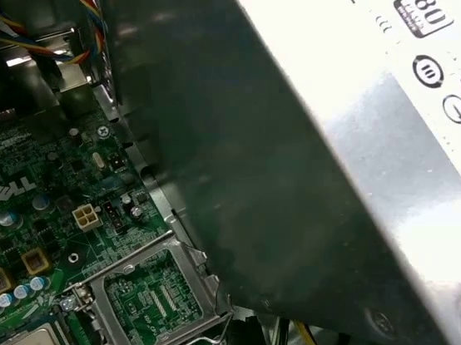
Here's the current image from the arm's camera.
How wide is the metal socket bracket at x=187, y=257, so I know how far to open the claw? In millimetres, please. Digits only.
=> 55
